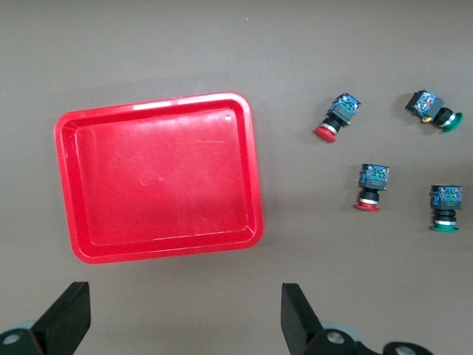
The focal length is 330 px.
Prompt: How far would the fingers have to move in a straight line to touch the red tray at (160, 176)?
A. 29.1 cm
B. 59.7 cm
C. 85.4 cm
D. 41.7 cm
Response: D.

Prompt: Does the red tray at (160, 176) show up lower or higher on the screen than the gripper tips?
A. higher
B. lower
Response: A.

